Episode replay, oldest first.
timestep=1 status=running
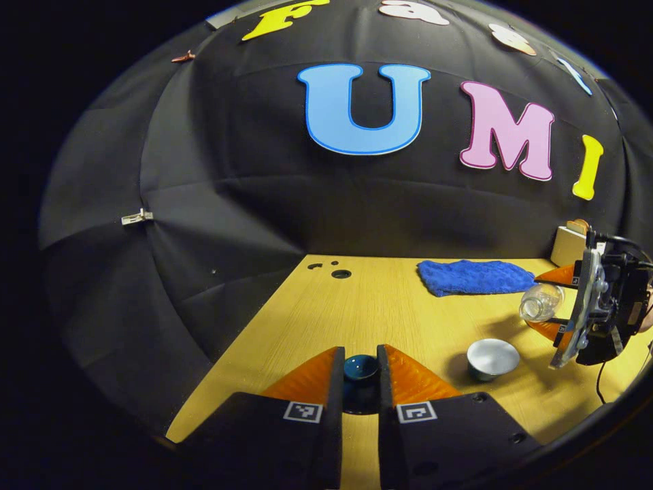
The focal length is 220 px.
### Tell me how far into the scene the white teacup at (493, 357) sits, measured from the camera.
From the viewpoint of this photo, the white teacup at (493, 357) is 20 cm away.

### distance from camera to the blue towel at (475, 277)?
Along the camera's viewing axis, the blue towel at (475, 277) is 46 cm out.

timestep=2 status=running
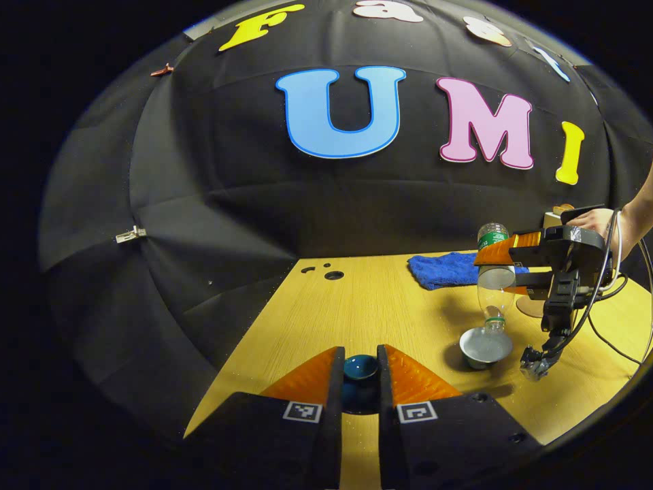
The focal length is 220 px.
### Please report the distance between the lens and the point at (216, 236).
The camera sees the point at (216, 236) at a depth of 61 cm.

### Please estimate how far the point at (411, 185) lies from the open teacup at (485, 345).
In the real scene, the point at (411, 185) and the open teacup at (485, 345) are separated by 47 cm, point to point.

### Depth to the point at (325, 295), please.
The distance from the camera to the point at (325, 295) is 51 cm.

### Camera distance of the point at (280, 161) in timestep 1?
The range from the camera to the point at (280, 161) in timestep 1 is 54 cm.

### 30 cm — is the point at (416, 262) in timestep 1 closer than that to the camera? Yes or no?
no

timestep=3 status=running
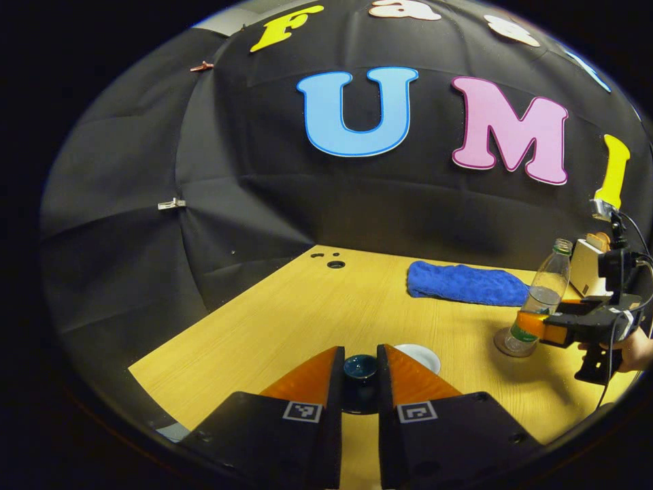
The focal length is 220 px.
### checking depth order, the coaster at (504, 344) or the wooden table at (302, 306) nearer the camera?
Depth-wise, of the coaster at (504, 344) and the wooden table at (302, 306), the nearer is the coaster.

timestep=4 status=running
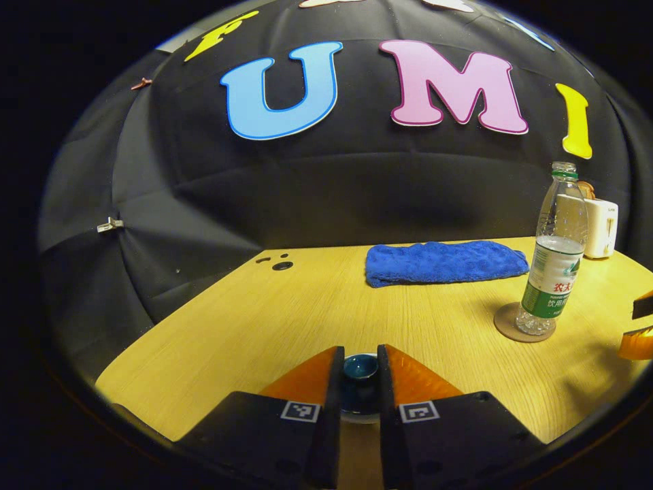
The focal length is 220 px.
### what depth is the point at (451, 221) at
The scene depth at the point at (451, 221) is 47 cm.

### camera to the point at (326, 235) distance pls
The point at (326, 235) lies at roughly 58 cm from the camera.

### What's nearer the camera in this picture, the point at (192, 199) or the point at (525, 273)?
Comparing the point at (192, 199) and the point at (525, 273), the smaller distance from the camera belongs to the point at (525, 273).

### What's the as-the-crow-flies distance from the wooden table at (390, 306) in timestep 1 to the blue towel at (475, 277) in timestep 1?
Between the wooden table at (390, 306) in timestep 1 and the blue towel at (475, 277) in timestep 1, the distance is 25 cm.

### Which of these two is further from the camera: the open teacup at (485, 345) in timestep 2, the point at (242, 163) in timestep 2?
Given the open teacup at (485, 345) in timestep 2 and the point at (242, 163) in timestep 2, the farther one from the lens is the point at (242, 163) in timestep 2.

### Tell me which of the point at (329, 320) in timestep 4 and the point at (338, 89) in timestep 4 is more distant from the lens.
Checking the point at (329, 320) in timestep 4 against the point at (338, 89) in timestep 4, the farther from the camera turns out to be the point at (338, 89) in timestep 4.

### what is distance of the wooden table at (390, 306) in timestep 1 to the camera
The depth of the wooden table at (390, 306) in timestep 1 is 43 cm.

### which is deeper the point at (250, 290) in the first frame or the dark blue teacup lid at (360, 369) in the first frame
Of the point at (250, 290) in the first frame and the dark blue teacup lid at (360, 369) in the first frame, the one sitting further away is the point at (250, 290) in the first frame.

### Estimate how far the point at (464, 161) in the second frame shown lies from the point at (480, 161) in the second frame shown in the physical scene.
distance from the point at (480, 161) in the second frame shown to the point at (464, 161) in the second frame shown is roughly 5 cm

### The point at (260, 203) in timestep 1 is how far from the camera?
The depth of the point at (260, 203) in timestep 1 is 62 cm.

